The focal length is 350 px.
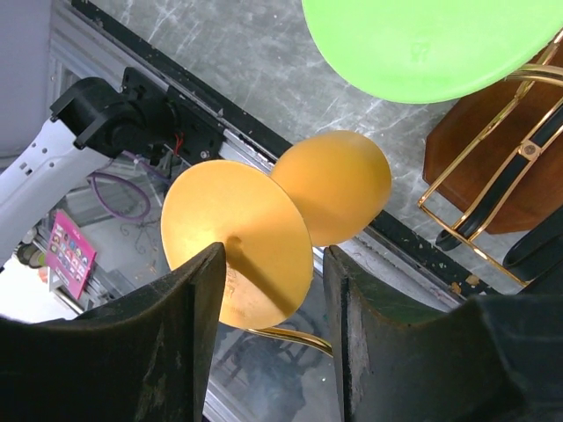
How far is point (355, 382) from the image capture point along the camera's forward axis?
89 mm

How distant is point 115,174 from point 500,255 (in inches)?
23.72

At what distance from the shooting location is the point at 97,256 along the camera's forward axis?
74.6cm

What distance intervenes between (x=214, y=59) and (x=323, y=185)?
31.9 centimetres

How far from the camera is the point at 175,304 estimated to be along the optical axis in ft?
0.287

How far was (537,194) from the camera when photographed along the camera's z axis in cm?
31.5

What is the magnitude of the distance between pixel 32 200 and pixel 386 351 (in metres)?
0.453

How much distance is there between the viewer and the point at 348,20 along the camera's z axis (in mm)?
104

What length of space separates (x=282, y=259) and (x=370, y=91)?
70 mm

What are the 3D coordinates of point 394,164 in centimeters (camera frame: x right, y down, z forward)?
(11.8, -4.8, 38.2)

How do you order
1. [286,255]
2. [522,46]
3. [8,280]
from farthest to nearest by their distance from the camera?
[8,280] > [286,255] > [522,46]

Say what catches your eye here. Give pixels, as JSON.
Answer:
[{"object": "orange wine glass", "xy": [334, 185]}, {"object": "brown wooden wine glass rack", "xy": [493, 149]}]

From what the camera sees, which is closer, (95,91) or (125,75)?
(95,91)

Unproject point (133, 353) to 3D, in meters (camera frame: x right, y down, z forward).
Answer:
(-0.029, 0.027, 0.064)

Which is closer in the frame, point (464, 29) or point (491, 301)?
point (491, 301)

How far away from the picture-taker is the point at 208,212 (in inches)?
5.73

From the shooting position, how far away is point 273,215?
133 millimetres

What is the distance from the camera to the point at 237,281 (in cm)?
14.9
